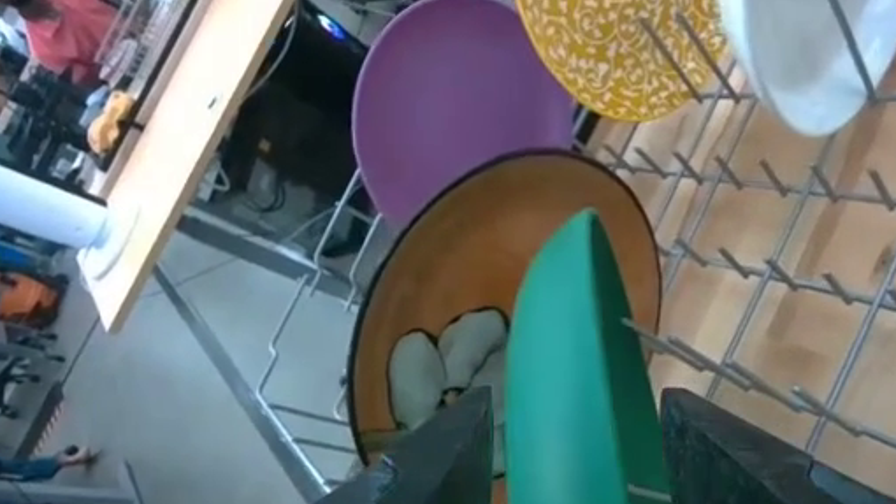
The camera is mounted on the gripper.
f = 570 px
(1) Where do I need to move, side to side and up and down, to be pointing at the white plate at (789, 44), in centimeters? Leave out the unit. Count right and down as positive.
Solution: [12.5, -8.5]
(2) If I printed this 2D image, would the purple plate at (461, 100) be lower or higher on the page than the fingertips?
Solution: Higher
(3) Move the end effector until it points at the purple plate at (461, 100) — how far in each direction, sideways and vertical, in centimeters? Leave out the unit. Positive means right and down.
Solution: [-6.2, -5.8]
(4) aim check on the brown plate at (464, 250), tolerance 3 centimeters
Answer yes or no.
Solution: No
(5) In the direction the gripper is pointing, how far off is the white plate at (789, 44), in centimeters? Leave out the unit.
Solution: 22.6
